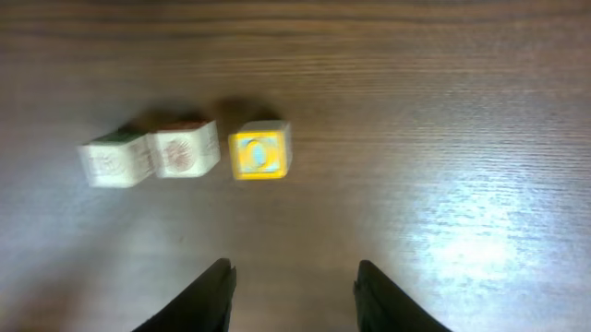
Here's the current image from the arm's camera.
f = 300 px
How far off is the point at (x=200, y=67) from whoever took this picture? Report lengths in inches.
8
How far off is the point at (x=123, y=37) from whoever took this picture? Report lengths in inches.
8
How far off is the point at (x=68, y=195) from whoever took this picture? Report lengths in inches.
10
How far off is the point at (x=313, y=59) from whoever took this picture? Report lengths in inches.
7
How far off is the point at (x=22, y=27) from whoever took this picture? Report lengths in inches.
8
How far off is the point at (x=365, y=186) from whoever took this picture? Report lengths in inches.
8
